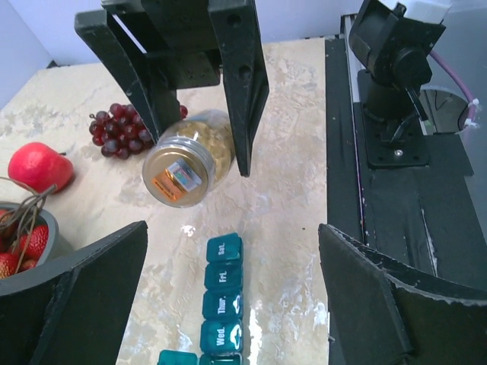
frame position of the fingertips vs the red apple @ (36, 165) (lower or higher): Lower
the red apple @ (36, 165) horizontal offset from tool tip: Left 28.8 cm
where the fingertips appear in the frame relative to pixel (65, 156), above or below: Below
